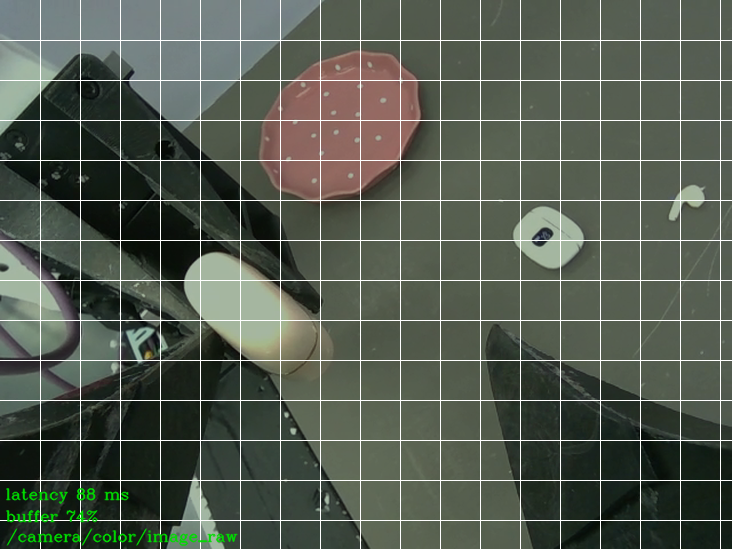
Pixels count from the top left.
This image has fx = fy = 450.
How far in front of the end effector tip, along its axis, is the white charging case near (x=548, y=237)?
18.7 centimetres
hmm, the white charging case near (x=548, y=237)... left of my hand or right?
right
